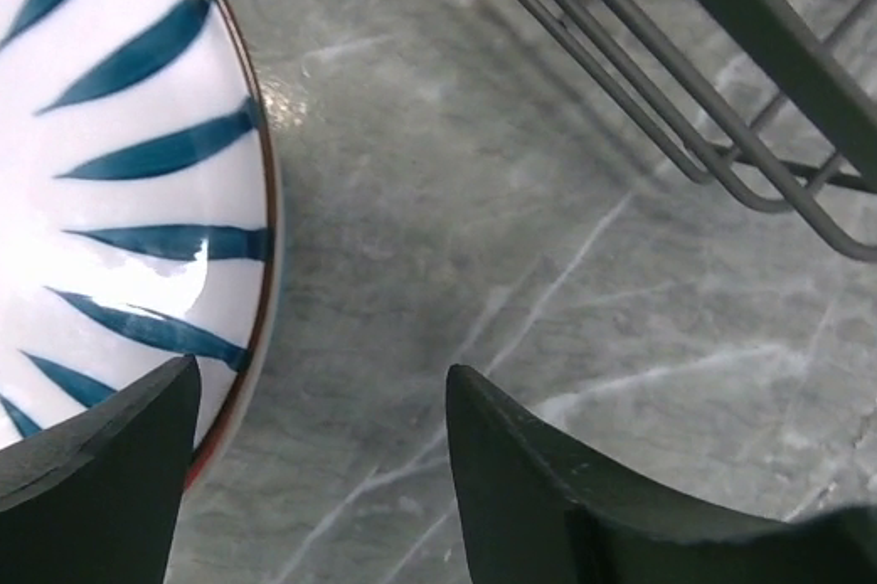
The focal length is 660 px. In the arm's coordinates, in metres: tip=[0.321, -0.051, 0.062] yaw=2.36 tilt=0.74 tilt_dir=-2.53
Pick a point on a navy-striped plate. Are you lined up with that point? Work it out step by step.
Navy-striped plate: pixel (42, 189)
Where the gripper would land if it went straight down: (299, 330)
Gap right in the image ≈ -0.063 m
Gap up in the image ≈ 0.041 m
Image right, in the arm's axes = (cos(yaw), sin(yaw)) = (cos(2.36), sin(2.36)) = (-0.710, 0.704)
Image up, in the arm's axes = (-sin(yaw), cos(yaw)) = (-0.704, -0.710)
Move = gap right · image right + gap up · image up = -0.063 · (-0.710, 0.704) + 0.041 · (-0.704, -0.710) = (0.016, -0.073) m
New position = tip + move = (0.321, -0.051) + (0.016, -0.073) = (0.337, -0.124) m
Length of the move = √(0.016² + (-0.073)²) = 0.075 m
Lined up (within 0.02 m)? 0.075 ≥ 0.02, so no
